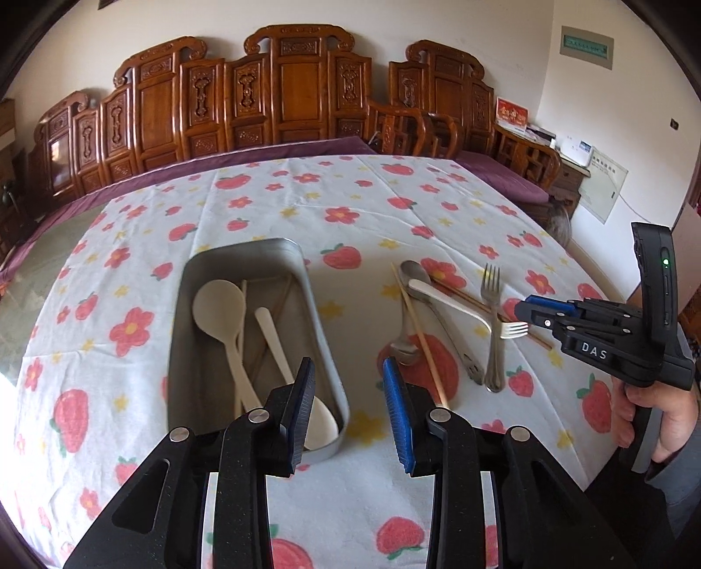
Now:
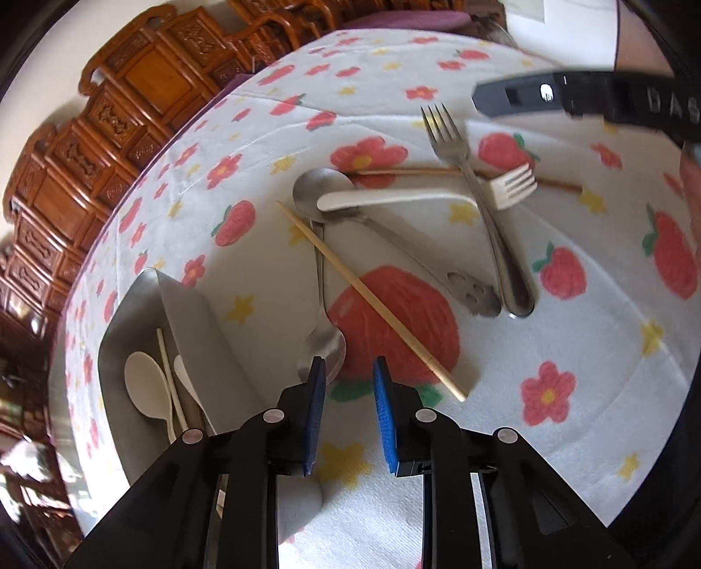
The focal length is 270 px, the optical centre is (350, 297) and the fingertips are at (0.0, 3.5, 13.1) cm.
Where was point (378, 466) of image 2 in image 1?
[389, 437]
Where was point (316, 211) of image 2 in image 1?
[407, 285]
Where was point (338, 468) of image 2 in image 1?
[360, 430]
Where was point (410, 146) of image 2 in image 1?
[469, 282]
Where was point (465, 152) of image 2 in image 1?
[496, 301]
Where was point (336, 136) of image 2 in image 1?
[429, 249]
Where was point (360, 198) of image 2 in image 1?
[435, 293]
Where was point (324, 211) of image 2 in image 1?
[412, 288]
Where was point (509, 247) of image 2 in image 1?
[498, 357]
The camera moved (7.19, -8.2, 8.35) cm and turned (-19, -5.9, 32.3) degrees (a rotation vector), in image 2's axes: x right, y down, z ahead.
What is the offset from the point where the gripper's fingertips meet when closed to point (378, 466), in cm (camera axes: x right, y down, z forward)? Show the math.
In image 1: (389, 437)
Lens distortion: noticeable, but triangulation still works here
Without the rotation = (389, 437) rotated by (19, 5.9, -32.3) degrees = (454, 298)
Parallax in y = 298 - 466 = -168 px
Pixels from centre = 298 - 297 = 1 px
Depth = (focal length * move down - pixels from centre * move ahead) / parallax = (270 * (-8.2) - 1 * 8.35) / (-168) = (-2214 - 8.35) / (-168) = -2222.35 / (-168) = 13.2 cm
Right of the camera: about 1.6 cm
Down from the camera: about 9.6 cm
Offset = (right, down, depth) - fingertips = (1.6, 9.6, 13.2) - (0.0, 3.5, 13.1) = (1.6, 6.1, 0.1) cm
Between the fingers? no
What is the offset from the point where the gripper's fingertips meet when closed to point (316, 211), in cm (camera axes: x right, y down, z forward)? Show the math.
In image 1: (407, 285)
Lens distortion: small
Without the rotation = (407, 285) rotated by (19, 5.9, -32.3) degrees = (398, 152)
Parallax in x = 398 - 316 = 82 px
Pixels from centre = 398 - 350 = 48 px
Depth = (focal length * move right - pixels from centre * move ahead) / parallax = (270 * 7.19 - 48 * 8.35) / 82 = (1941.3 - 400.8) / 82 = 1540.5 / 82 = 18.8 cm
Right of the camera: about -2.5 cm
Down from the camera: about -6.3 cm
Offset = (right, down, depth) - fingertips = (-2.5, -6.3, 18.8) - (0.0, 3.5, 13.1) = (-2.5, -9.8, 5.7) cm
Between the fingers? no
